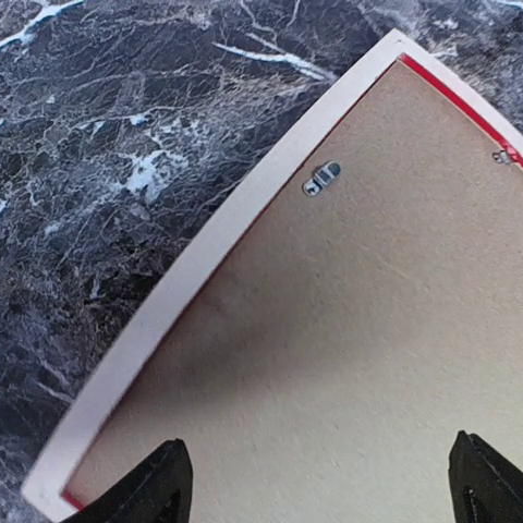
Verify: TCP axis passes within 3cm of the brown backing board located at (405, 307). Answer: No
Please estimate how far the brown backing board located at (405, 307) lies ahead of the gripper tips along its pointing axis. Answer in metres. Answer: Approximately 0.095m
